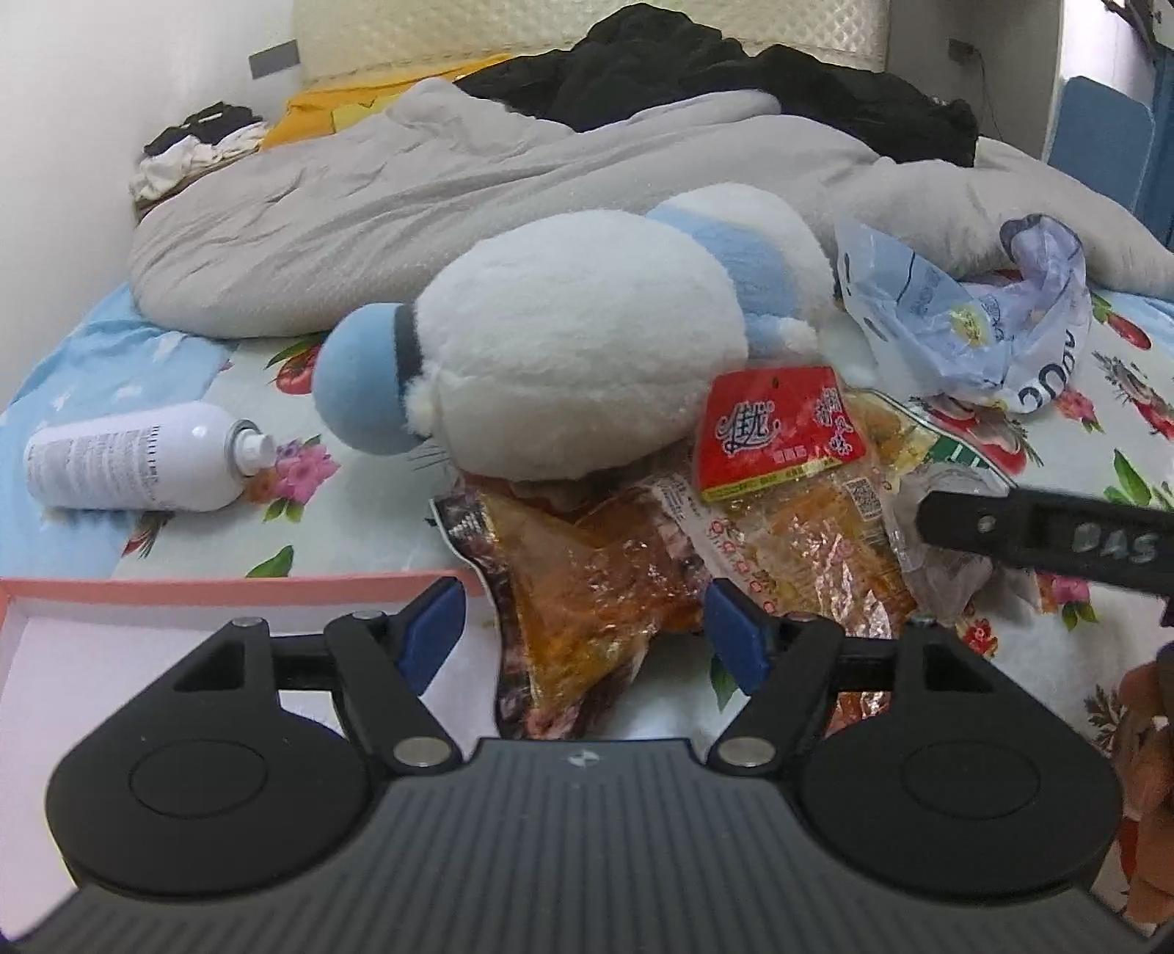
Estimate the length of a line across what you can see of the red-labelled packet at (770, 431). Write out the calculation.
Physical size ≈ 4.6 cm
Edges: (752, 368), (786, 481)
Apparent size = √((786 − 752)² + (481 − 368)²) = 118 px
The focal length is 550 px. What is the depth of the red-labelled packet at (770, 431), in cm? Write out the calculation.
Distance = focal length × physical size ÷ apparent size = 550 × 4.6 ÷ 118 = 21.4 cm
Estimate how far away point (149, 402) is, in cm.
31.8
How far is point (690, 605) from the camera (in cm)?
16.5
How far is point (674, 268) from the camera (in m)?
0.190
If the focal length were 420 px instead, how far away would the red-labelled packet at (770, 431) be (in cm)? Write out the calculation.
Distance = focal length × physical size ÷ apparent size = 420 × 4.6 ÷ 118 = 16.4 cm
